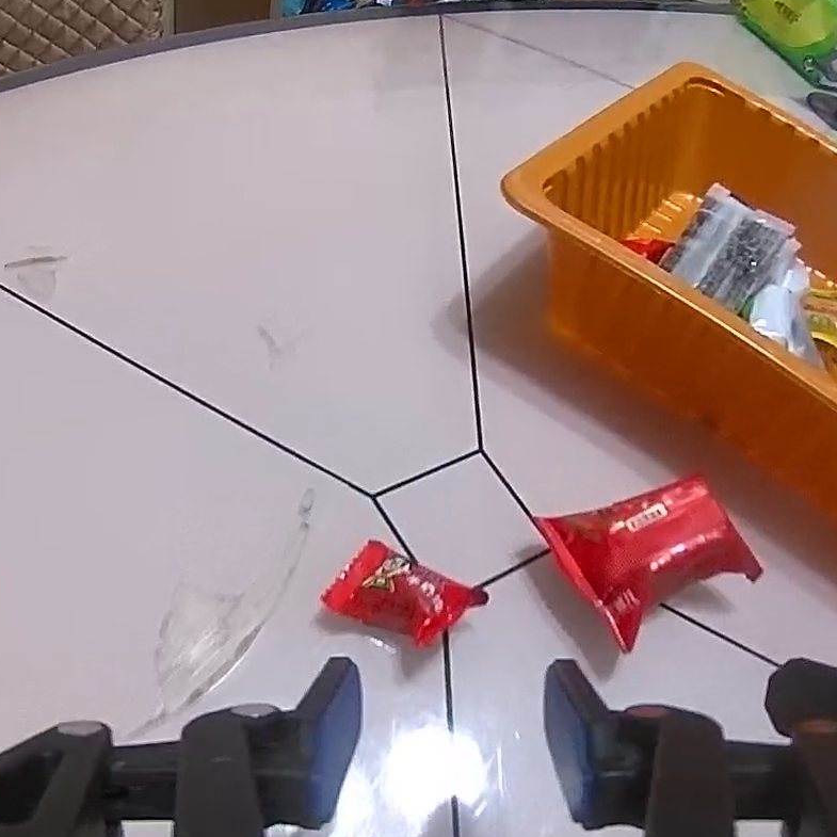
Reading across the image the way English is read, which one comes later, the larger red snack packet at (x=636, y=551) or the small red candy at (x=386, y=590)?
The larger red snack packet
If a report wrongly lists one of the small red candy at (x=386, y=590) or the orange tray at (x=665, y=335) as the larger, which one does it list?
The small red candy
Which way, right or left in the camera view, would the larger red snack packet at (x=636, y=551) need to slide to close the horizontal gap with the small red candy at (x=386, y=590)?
Left
